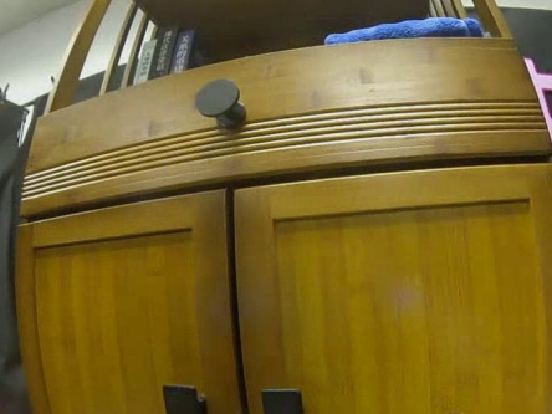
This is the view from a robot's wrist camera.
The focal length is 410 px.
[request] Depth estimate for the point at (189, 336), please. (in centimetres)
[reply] Looking through the camera, the point at (189, 336) is about 32.2 cm away.
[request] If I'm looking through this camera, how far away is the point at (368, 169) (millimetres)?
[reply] The estimated depth of the point at (368, 169) from the camera is 323 mm.
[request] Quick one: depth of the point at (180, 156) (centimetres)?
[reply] From where the picture was taken, the point at (180, 156) is about 37.2 cm away.
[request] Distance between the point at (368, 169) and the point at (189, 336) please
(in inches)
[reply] The real-world distance between the point at (368, 169) and the point at (189, 336) is approximately 8.7 in.
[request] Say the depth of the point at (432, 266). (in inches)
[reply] The point at (432, 266) is at a depth of 11.0 in.
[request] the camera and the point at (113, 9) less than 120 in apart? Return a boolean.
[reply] true
